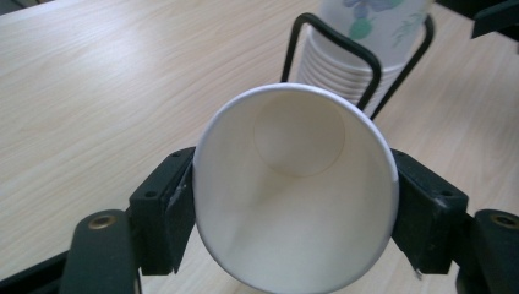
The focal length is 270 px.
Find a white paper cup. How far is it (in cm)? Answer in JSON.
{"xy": [296, 180], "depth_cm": 12.8}
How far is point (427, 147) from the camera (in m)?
0.288
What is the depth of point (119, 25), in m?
0.334
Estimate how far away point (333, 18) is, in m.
0.159
